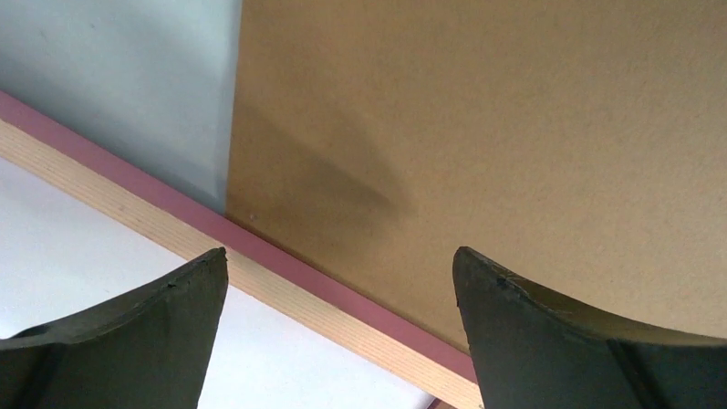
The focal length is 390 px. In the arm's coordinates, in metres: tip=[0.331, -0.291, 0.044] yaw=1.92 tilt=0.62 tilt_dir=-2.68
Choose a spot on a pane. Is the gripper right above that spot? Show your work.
Pane: pixel (43, 252)
Going straight down, the gripper lands at: (345, 233)
Gap right in the image ≈ -0.150 m
Gap up in the image ≈ -0.012 m
Image right, in the arm's axes = (cos(yaw), sin(yaw)) = (cos(1.92), sin(1.92)) = (-0.342, 0.940)
Image up, in the arm's axes = (-sin(yaw), cos(yaw)) = (-0.940, -0.342)
Move = gap right × image right + gap up × image up = -0.150 × (-0.342, 0.940) + (-0.012) × (-0.940, -0.342) = (0.063, -0.137) m
New position = tip + move = (0.331, -0.291) + (0.063, -0.137) = (0.394, -0.428) m
Distance to move = √(0.063² + (-0.137)²) = 0.151 m
Lined up (within 0.02 m)? 0.151 ≥ 0.02, so no
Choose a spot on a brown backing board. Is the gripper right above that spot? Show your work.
Brown backing board: pixel (494, 120)
Going straight down, the gripper lands at: (345, 233)
Gap right in the image ≈ 0.061 m
Gap up in the image ≈ 0.050 m
Image right, in the arm's axes = (cos(yaw), sin(yaw)) = (cos(1.92), sin(1.92)) = (-0.342, 0.940)
Image up, in the arm's axes = (-sin(yaw), cos(yaw)) = (-0.940, -0.342)
Move = gap right × image right + gap up × image up = 0.061 × (-0.342, 0.940) + 0.050 × (-0.940, -0.342) = (-0.068, 0.040) m
New position = tip + move = (0.331, -0.291) + (-0.068, 0.040) = (0.263, -0.251) m
Distance to move = √((-0.068)² + 0.040²) = 0.079 m
Lined up (within 0.02 m)? 0.079 ≥ 0.02, so no
